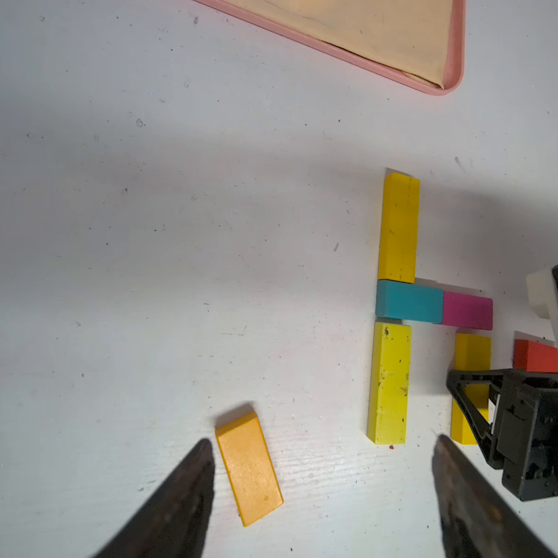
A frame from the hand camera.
(1) Where's the loose amber block at column 249, row 472 relative to the claw, left or right?
Solution: Left
(2) camera image wise should i go up or down to be aiming at the loose amber block at column 249, row 472
Solution: Down
(3) side-to-side offset of the magenta at column 467, row 312 from fingertips
Use centimetres.
Solution: 13.5 centimetres to the right
(4) Tell me how much farther the gripper must advance to line up with the magenta at column 467, row 312. Use centimetres.
Solution: Around 17.8 centimetres
